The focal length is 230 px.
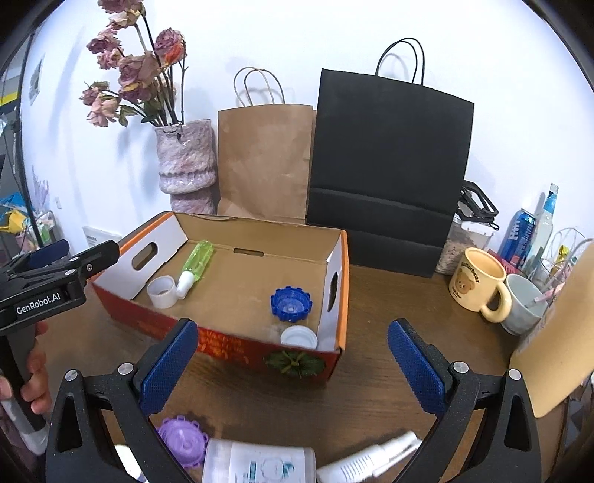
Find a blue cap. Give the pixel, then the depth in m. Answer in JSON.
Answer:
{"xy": [290, 304], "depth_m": 0.286}

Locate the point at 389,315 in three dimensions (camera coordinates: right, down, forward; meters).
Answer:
(0.135, 0.090, 0.294)

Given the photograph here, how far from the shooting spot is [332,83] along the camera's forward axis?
0.865 ft

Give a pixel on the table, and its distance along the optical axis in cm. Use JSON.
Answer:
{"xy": [375, 375], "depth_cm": 21.5}

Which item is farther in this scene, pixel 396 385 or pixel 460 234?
pixel 460 234

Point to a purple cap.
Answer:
(183, 444)

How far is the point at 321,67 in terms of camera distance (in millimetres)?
322

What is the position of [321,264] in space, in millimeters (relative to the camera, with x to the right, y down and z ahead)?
(46, 21, 385)

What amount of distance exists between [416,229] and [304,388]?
0.291m

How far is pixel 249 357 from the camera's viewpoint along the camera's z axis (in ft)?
0.654

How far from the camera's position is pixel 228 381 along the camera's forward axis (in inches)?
8.05

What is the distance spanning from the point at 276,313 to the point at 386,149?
10.88 inches

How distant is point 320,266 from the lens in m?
0.379

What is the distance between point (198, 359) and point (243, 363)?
0.057m

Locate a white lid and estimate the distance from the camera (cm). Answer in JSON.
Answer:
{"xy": [299, 337], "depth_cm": 24.6}

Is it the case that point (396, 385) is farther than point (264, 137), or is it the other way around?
point (264, 137)

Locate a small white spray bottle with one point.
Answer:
(368,461)

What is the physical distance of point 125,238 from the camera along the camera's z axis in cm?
43.0

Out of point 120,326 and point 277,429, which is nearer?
point 277,429

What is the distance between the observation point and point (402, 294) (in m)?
0.330

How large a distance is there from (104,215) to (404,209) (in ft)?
3.381

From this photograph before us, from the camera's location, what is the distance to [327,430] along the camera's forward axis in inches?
6.47

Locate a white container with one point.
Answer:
(260, 463)
